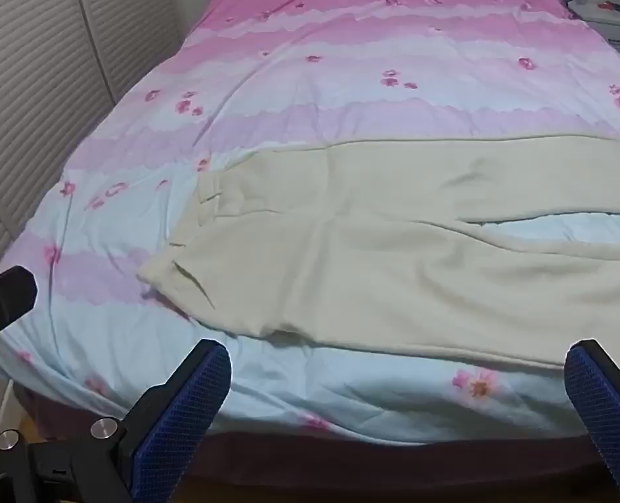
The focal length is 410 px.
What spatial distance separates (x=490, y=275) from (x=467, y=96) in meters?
0.474

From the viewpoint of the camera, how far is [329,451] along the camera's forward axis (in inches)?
21.29

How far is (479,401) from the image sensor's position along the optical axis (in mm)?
416

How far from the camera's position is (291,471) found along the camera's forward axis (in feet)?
1.972

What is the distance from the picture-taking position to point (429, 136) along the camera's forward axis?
0.739m

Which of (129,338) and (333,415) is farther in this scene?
(129,338)

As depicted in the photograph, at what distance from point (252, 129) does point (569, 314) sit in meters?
0.717

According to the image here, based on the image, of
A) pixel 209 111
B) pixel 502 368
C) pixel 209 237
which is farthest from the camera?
pixel 209 111

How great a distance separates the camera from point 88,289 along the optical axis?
2.168 ft

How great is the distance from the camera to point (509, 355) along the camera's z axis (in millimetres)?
414

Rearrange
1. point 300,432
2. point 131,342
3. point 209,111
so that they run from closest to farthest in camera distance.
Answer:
point 300,432 < point 131,342 < point 209,111

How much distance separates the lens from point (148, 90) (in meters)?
1.172

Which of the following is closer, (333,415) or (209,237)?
(333,415)

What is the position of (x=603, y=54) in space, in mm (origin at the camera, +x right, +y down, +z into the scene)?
(810, -564, 831)

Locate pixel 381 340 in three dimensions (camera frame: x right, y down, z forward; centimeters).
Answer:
(8.4, 10.8, 47.8)

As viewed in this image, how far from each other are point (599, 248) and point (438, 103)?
460mm

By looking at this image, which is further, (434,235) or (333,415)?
(434,235)

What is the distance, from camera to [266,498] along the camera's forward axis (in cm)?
85.0

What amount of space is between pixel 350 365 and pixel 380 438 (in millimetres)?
103

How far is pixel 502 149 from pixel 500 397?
48.0cm

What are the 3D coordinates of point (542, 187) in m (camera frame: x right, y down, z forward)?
(0.395, -0.109, 0.610)

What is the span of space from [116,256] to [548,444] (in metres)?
0.789

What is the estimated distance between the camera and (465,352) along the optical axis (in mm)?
433
